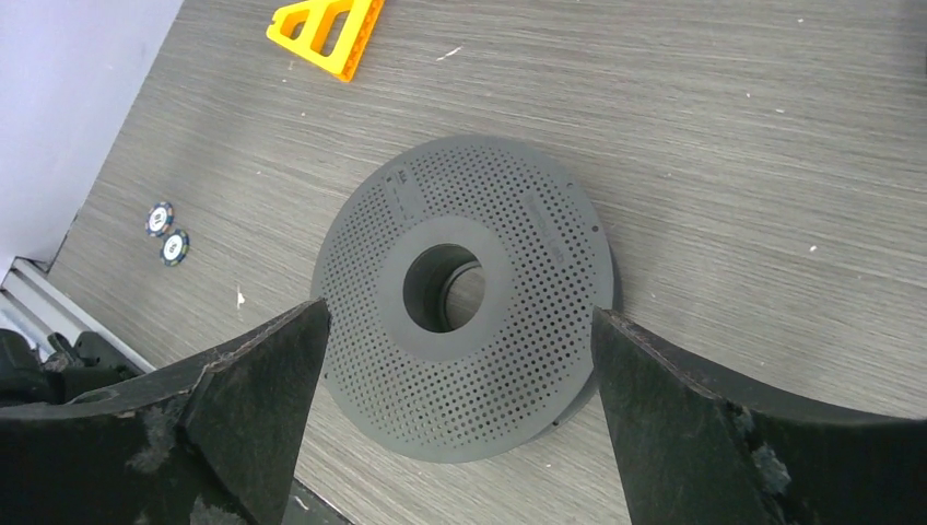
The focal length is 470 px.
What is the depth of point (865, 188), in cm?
26.9
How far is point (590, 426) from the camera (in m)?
0.297
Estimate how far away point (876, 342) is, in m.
0.251
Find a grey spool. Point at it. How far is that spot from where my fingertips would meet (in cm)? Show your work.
Where the fingertips would meet: at (456, 317), depth ≈ 14.9 cm
Grey spool: at (452, 394), depth ≈ 26.9 cm
Forward = object depth − fingertip depth = 26.9 − 14.9 = 12.0 cm
Right of the fingertips ≈ -0.5 cm
Down from the fingertips ≈ 5.7 cm
Total distance = √(forward² + right² + down²) = √(12.0² + (-0.5)² + 5.7²) = 13.3 cm
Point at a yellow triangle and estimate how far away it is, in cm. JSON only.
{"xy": [314, 33], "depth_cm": 46.4}
